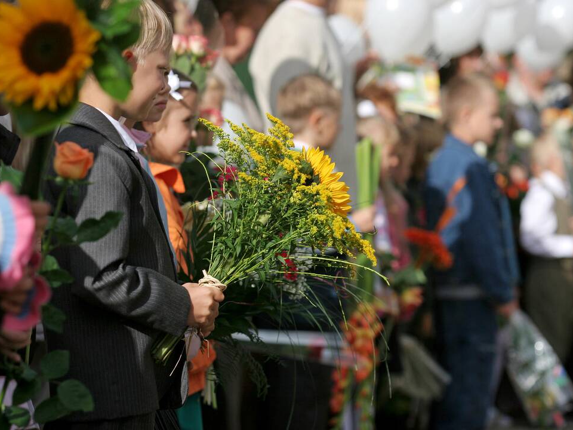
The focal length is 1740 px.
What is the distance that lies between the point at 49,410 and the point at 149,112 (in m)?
1.50

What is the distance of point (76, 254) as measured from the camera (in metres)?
3.89

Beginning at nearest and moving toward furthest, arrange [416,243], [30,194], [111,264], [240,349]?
[30,194]
[111,264]
[240,349]
[416,243]

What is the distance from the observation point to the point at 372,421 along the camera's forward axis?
898 centimetres

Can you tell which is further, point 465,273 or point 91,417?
point 465,273

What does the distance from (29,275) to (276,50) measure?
5.89m

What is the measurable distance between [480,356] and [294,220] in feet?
21.4

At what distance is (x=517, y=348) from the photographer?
11.4m

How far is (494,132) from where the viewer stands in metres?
11.4

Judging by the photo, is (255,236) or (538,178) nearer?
(255,236)

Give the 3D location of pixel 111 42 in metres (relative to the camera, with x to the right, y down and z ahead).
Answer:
(-0.30, -0.30, 2.99)

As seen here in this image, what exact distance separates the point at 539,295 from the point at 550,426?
1830mm

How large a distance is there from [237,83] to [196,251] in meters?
3.72

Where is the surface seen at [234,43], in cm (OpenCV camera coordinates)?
(-27, -88, 892)

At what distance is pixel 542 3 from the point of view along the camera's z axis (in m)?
13.5

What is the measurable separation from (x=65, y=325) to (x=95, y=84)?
761 millimetres

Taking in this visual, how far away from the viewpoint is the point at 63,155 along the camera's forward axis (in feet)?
10.7

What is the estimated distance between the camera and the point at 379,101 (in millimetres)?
11409

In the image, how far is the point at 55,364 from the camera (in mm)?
3402

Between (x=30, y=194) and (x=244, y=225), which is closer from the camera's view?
(x=30, y=194)

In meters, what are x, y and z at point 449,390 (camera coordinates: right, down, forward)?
(1.00, 1.08, 10.69)

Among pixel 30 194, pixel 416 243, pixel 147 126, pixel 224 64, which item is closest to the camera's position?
pixel 30 194

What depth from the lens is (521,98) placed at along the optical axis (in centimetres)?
1683
